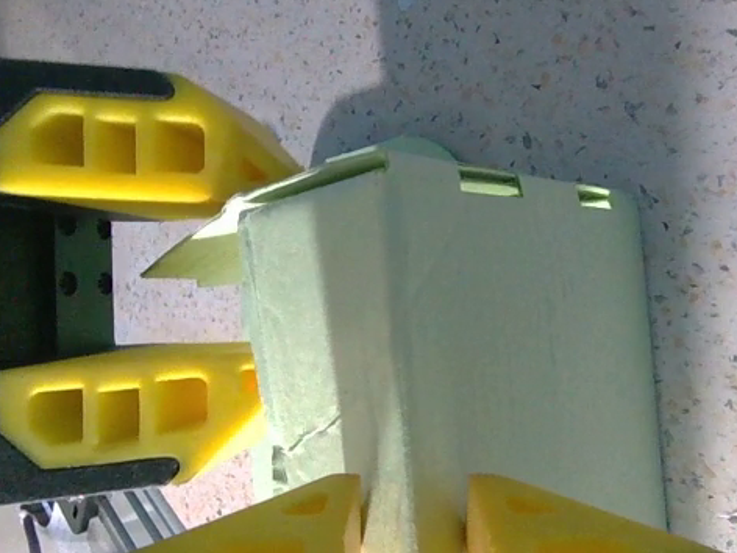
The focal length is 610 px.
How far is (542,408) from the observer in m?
0.113

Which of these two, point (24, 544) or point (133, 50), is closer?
point (133, 50)

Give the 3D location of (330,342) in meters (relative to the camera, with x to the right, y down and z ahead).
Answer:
(-0.006, 0.010, 0.095)

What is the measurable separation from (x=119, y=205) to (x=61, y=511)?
401 millimetres

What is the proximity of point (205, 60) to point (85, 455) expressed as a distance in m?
0.228

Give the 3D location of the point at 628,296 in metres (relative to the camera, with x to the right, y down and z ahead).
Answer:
(0.065, 0.005, 0.148)

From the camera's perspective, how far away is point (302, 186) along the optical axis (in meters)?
0.099

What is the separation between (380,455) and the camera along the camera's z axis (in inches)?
3.46

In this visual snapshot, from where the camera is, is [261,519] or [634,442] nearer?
[261,519]

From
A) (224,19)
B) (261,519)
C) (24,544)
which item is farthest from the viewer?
(24,544)

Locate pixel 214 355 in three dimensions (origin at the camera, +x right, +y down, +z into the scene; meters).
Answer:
(-0.031, 0.016, 0.128)

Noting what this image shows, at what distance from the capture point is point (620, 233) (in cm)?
14.8

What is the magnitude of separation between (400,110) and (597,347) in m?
0.118

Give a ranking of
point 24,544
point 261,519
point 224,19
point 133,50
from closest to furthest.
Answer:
point 261,519 → point 224,19 → point 133,50 → point 24,544

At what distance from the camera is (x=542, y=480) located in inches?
4.36

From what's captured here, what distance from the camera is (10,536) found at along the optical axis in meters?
0.536

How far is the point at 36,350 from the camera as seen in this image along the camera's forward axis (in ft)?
0.516

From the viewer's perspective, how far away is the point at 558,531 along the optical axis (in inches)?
2.74

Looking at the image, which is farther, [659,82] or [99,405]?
[659,82]

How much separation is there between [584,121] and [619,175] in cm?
1.9

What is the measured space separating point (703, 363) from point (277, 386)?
109mm

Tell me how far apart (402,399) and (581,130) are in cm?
11.6

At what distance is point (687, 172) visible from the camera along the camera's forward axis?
0.490 feet
